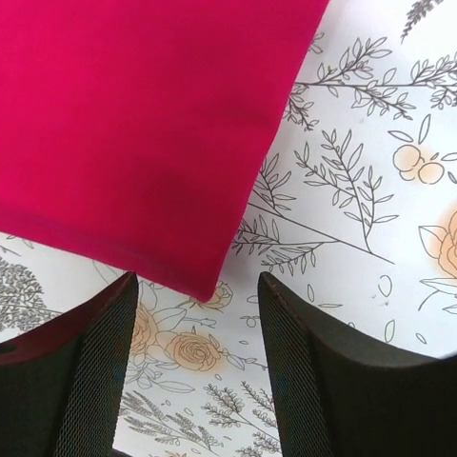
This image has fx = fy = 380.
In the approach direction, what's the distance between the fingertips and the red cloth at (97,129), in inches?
~1.6 in
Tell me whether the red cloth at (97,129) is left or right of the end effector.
Left
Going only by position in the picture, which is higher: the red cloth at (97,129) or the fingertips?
The red cloth at (97,129)
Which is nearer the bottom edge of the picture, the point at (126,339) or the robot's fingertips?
The point at (126,339)
